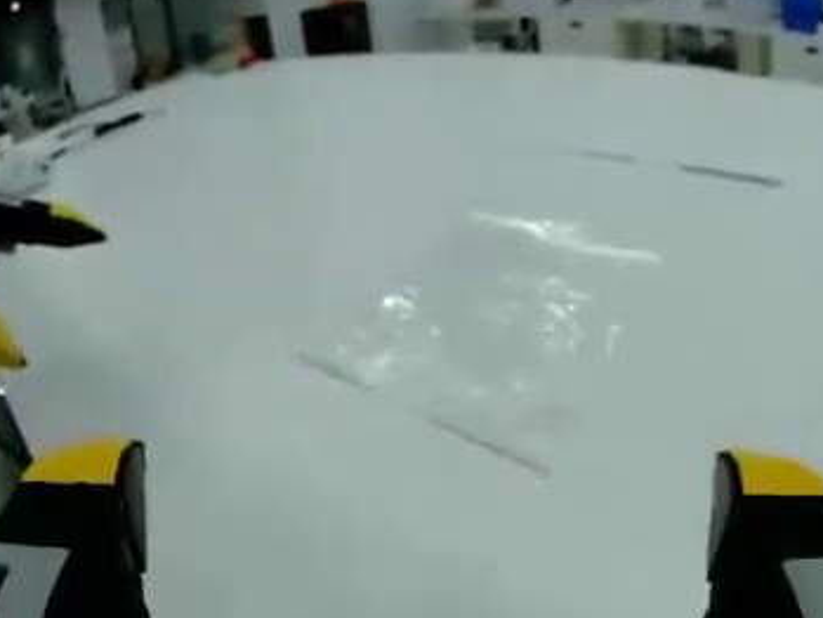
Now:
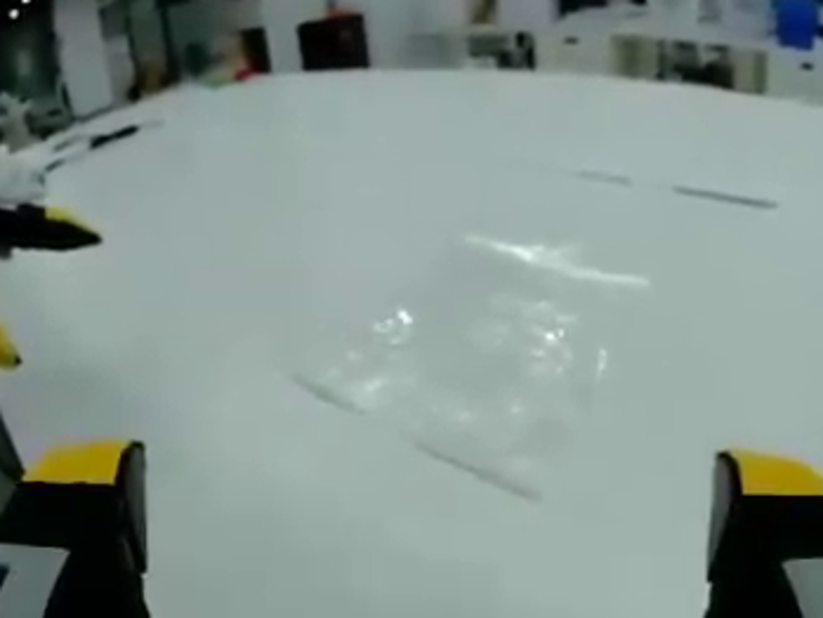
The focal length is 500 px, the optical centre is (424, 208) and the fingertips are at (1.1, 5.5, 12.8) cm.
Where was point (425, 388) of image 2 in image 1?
[434, 365]
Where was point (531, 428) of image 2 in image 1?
[541, 403]
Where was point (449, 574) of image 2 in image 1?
[459, 553]
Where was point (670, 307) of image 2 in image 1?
[679, 282]
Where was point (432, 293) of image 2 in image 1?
[439, 271]
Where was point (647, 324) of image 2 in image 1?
[656, 299]
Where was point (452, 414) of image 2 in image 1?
[463, 390]
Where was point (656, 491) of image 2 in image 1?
[666, 468]
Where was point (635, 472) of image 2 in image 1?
[645, 448]
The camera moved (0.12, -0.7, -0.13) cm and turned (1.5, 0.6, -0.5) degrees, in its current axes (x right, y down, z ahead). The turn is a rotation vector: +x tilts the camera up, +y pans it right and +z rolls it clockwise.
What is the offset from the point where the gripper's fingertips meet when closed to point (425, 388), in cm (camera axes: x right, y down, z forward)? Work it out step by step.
Same point in image 1: (434, 365)
Lens distortion: small
With the camera's turn undone = (434, 365) rotated by (-1.5, -0.6, 0.5) degrees = (427, 380)
Disparity in y = 380 - 388 = -8 px, too small to triangulate
Depth: about 27.9 cm
Right of the camera: about 0.1 cm
Down from the camera: about 10.5 cm
Offset = (right, down, depth) - fingertips = (0.1, 10.5, 27.9) - (1.1, 5.5, 12.8) = (-1.0, 5.0, 15.1) cm
Would the fingertips close on that exact spot? no
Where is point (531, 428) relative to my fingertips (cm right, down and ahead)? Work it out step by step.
Same point in image 1: (541, 403)
Lens distortion: too large to triangulate
Depth: about 24.3 cm
Right of the camera: about 5.7 cm
Down from the camera: about 11.7 cm
Offset = (right, down, depth) - fingertips = (5.7, 11.7, 24.3) - (1.1, 5.5, 12.8) = (4.6, 6.2, 11.5) cm
Would the fingertips close on that exact spot? no
